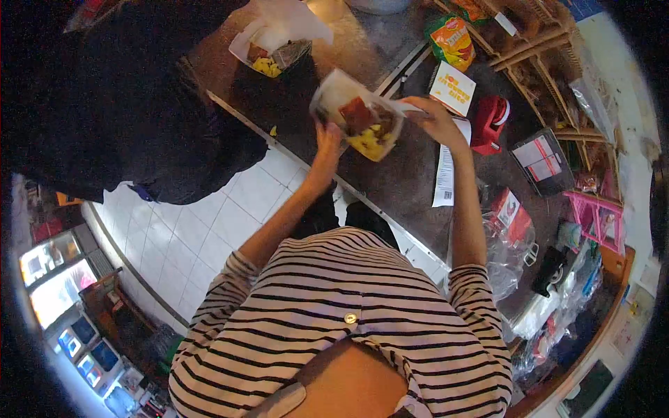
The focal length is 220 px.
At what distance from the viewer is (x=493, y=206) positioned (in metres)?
0.461

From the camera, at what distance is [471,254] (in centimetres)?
31.7

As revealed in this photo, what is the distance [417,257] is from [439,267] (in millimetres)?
82

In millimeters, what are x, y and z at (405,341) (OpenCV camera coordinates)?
(59, 120, 160)

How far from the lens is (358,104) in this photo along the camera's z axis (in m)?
0.421

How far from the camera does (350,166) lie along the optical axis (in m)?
0.485

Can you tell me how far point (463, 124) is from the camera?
437 millimetres

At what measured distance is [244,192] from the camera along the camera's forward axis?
1.294m

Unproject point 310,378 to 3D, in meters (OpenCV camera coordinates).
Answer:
(-0.024, 0.138, 0.132)

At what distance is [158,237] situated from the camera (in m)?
1.297

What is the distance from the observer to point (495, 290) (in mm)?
460

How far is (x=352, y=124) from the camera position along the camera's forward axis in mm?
429

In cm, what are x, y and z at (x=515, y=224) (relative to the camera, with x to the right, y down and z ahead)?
(49.8, 4.9, 46.1)
